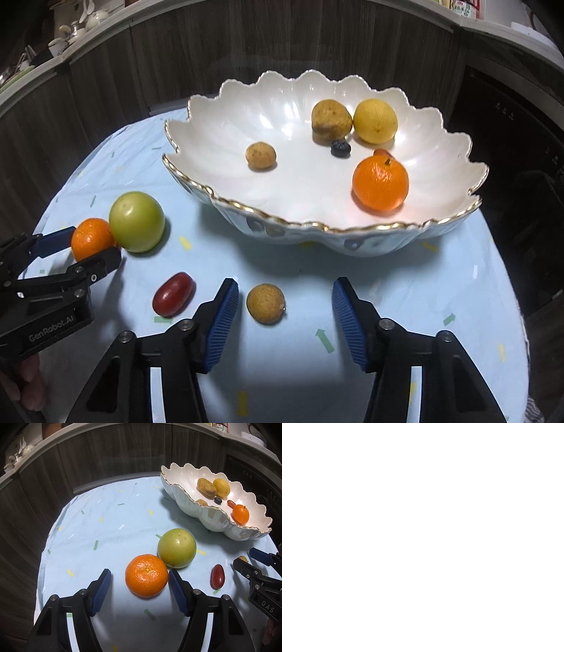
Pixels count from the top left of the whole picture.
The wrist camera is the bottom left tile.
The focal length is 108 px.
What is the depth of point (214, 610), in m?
0.056
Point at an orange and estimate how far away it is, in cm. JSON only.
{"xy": [146, 575], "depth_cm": 9.4}
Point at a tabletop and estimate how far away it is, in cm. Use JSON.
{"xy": [106, 528], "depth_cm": 17.6}
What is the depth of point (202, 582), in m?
0.113
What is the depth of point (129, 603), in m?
0.106
